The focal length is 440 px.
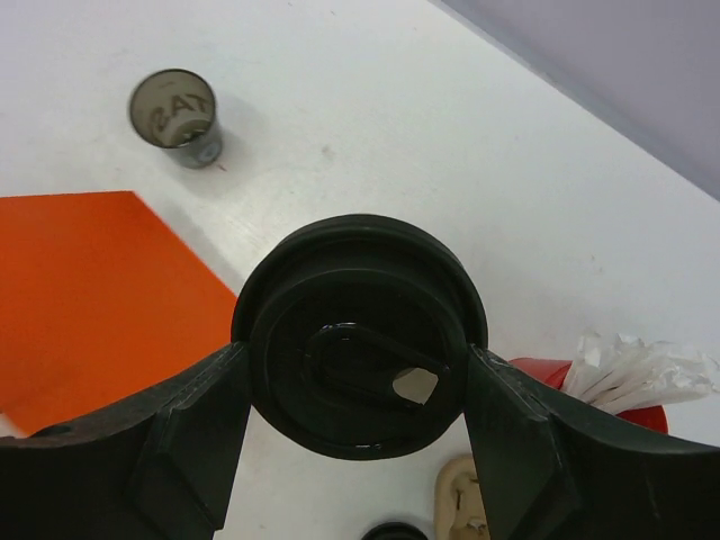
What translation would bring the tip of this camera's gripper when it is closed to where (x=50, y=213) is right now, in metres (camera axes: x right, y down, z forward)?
(-0.241, -0.063, 0.198)

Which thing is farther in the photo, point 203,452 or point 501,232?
point 501,232

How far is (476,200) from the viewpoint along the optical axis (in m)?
0.55

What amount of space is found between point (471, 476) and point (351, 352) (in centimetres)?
38.9

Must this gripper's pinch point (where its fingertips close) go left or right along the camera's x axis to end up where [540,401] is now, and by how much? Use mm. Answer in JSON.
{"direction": "right", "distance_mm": 39}

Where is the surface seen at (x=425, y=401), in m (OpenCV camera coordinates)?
(0.022, 0.043, 0.143)

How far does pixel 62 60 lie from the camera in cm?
55.1

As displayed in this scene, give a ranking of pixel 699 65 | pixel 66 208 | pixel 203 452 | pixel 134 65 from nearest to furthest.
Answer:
1. pixel 203 452
2. pixel 66 208
3. pixel 699 65
4. pixel 134 65

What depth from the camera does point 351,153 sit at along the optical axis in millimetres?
554

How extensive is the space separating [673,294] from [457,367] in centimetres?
55.2

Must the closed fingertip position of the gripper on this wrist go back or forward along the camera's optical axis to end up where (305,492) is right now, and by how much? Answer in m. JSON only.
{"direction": "forward", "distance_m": 0.335}

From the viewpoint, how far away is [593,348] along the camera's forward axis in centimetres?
32.1

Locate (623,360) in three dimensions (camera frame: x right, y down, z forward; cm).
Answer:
(19.8, 6.9, 32.7)

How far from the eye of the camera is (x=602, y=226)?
55.7 centimetres

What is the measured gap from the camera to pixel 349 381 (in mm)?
145

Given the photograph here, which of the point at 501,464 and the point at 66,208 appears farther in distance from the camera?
the point at 66,208

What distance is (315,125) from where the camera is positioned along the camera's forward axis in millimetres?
557

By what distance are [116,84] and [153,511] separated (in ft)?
2.01

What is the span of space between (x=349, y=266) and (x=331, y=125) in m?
0.47

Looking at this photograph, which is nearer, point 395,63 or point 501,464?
point 501,464

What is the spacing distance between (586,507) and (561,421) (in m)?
0.01

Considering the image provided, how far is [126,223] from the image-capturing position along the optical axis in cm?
42.7

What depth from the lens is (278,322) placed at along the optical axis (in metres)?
0.14

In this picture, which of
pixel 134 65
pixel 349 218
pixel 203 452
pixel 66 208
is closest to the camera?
pixel 203 452

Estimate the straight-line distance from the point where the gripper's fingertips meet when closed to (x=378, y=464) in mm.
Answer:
398

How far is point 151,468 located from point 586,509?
66 mm

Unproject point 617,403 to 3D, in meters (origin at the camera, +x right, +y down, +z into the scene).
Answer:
(0.218, 0.113, 0.368)
